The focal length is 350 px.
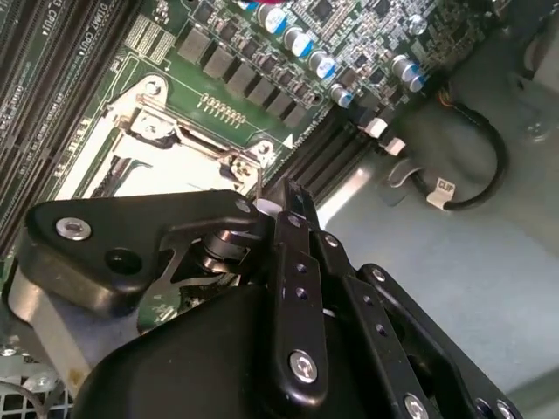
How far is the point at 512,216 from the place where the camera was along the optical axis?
0.143 metres

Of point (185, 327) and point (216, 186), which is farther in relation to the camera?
point (216, 186)

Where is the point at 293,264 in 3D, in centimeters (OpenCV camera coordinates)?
(0.4, 1.4, 9.1)

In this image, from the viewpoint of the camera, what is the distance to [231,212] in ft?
0.338

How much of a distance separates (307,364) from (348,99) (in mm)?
118

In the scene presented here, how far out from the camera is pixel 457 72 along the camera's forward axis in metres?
0.170

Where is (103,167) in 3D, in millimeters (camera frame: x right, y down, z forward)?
(-69, -17, 136)

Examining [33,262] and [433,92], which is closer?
[33,262]

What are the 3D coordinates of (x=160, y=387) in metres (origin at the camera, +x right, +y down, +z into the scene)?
(-0.019, 0.028, 0.054)

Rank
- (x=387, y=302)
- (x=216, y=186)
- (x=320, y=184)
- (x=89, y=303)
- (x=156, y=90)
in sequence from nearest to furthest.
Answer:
(x=89, y=303) < (x=387, y=302) < (x=156, y=90) < (x=216, y=186) < (x=320, y=184)

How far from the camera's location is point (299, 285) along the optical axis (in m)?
0.083

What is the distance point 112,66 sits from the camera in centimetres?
11.4

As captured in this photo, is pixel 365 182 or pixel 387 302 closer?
pixel 387 302

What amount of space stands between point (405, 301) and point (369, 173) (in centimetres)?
10.5

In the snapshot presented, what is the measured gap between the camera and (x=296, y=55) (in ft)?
0.413

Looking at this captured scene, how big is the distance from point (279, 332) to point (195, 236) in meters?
0.039

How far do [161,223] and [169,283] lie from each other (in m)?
0.019

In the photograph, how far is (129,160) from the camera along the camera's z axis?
13.4cm

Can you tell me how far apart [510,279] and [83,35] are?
178 millimetres

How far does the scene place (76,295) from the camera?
6.4 centimetres

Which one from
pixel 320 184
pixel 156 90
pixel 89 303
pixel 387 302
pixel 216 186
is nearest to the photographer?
pixel 89 303

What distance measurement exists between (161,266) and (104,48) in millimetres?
73

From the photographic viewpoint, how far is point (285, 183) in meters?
0.143
